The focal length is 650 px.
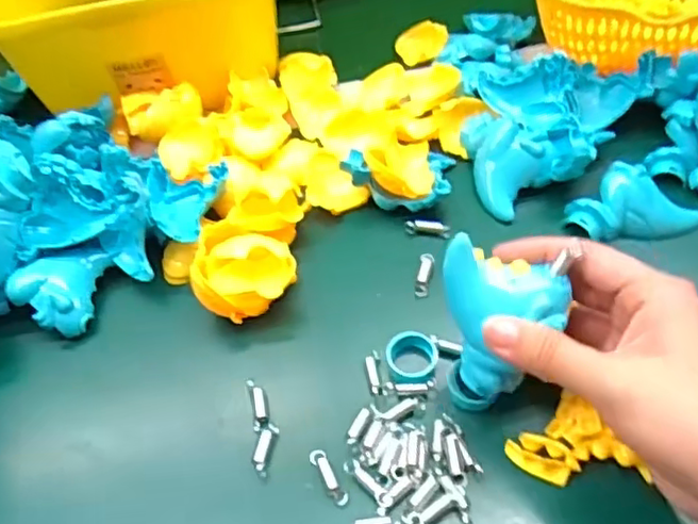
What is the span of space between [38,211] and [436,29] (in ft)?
1.03

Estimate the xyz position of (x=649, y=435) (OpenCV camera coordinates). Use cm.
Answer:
(11.1, 6.4, 24.1)

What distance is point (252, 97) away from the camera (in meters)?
0.46

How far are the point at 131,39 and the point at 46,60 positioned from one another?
0.06m

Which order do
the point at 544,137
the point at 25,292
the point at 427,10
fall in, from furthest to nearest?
the point at 427,10 > the point at 544,137 > the point at 25,292

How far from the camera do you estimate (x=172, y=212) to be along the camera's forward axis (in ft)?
1.33

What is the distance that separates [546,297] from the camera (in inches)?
11.07

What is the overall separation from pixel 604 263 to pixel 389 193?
15.2 centimetres

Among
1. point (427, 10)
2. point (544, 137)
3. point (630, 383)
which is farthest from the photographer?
point (427, 10)

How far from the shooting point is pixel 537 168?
39.9cm

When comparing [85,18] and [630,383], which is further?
[85,18]

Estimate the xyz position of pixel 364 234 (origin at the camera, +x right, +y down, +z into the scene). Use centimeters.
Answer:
(1.0, -1.7, 40.8)

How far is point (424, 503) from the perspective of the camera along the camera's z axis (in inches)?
11.81

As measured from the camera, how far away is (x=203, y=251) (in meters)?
0.36

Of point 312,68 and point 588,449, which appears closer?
point 588,449

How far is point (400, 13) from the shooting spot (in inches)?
25.04

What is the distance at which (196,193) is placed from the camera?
41.5cm

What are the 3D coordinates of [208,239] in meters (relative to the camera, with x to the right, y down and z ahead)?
(-0.079, -0.013, 0.367)

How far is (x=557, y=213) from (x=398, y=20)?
1.057 ft

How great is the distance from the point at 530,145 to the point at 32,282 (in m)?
0.30

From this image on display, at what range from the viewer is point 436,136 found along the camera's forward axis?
1.433ft

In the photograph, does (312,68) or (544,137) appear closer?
(544,137)

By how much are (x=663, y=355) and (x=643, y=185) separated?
0.17 m
